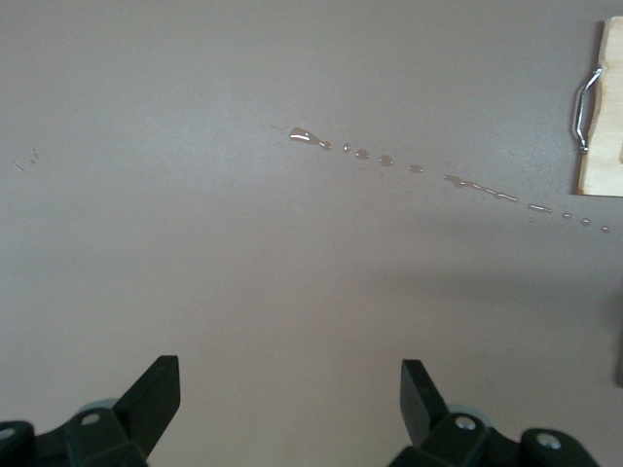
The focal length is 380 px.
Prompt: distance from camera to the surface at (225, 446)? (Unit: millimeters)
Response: Close to 664 millimeters.

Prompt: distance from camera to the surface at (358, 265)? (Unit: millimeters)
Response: Close to 600 millimeters.

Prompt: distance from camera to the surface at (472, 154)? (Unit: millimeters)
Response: Close to 561 millimeters.

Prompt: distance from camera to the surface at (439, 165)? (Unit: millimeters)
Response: Close to 568 millimeters.

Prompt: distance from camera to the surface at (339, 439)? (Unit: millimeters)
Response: Close to 645 millimeters.

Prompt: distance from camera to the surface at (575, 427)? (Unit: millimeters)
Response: Close to 607 millimeters.

